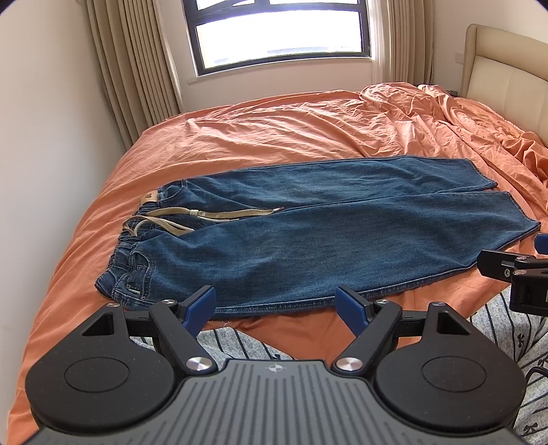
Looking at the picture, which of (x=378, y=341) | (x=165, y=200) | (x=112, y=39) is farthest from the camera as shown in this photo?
(x=112, y=39)

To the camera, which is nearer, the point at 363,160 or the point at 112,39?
the point at 363,160

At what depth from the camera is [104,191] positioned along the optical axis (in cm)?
63.4

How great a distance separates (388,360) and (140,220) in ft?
1.754

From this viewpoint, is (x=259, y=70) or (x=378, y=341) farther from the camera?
(x=259, y=70)

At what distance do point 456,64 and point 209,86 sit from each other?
1.908 meters

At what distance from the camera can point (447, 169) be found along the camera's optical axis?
1.886 feet

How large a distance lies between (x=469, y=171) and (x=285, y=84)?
1.499 meters

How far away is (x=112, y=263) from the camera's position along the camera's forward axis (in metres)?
0.416

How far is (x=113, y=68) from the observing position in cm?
121.1

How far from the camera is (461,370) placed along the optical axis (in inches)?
1.85

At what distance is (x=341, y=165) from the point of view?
620mm

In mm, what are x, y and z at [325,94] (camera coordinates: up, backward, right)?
(626, -1062, 236)

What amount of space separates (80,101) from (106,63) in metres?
0.388

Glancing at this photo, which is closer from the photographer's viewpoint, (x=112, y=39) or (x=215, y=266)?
(x=215, y=266)

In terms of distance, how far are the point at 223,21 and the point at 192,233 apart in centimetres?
182.9

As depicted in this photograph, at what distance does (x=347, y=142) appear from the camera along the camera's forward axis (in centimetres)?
71.7

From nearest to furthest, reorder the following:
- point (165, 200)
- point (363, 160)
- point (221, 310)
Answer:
1. point (221, 310)
2. point (165, 200)
3. point (363, 160)

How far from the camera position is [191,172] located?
0.663 meters

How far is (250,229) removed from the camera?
17.90 inches

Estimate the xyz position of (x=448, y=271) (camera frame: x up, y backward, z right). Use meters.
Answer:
(-0.071, -0.343, 0.282)

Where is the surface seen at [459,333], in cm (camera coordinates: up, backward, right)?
(-3.8, -6.9, 6.6)

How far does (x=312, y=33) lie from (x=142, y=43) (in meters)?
1.259
